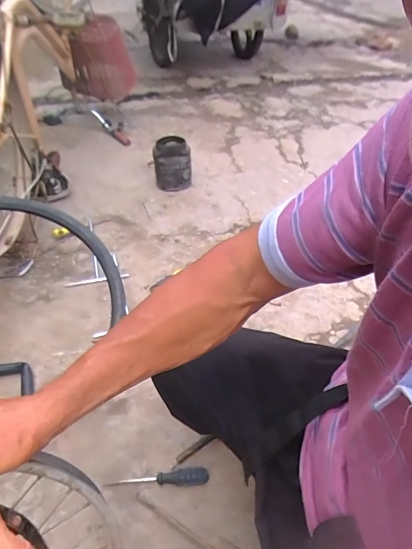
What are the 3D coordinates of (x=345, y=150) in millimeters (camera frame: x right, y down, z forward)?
(719, -639, 2037)

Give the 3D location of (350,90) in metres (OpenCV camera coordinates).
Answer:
(0.913, -1.166, 2.494)

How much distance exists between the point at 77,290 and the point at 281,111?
168.9cm

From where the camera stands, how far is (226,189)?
5.234ft

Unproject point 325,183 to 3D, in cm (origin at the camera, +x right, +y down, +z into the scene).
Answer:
(10.4, -8.0, 34.5)

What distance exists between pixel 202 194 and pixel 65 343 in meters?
0.82

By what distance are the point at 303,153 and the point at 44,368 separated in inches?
57.72

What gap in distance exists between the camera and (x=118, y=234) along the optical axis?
1362 millimetres

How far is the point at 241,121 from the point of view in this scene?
208.4 centimetres

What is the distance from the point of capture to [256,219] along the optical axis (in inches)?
57.00

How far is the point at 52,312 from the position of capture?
1069mm

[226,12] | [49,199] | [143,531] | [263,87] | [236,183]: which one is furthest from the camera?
[263,87]

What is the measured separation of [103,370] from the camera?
38.1 centimetres

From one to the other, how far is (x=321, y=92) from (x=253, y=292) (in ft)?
7.98

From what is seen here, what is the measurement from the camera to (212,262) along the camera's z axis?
1.296 feet

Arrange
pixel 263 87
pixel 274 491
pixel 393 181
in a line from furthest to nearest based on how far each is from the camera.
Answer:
1. pixel 263 87
2. pixel 274 491
3. pixel 393 181

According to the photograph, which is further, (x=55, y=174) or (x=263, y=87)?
(x=263, y=87)

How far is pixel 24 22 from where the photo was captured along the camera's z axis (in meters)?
1.18

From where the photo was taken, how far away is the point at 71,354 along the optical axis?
97.5 centimetres

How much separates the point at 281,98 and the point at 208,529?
7.577ft

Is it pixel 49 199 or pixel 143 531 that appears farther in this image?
pixel 49 199

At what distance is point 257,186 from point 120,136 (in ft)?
2.42

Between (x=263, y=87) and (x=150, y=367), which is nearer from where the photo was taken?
(x=150, y=367)
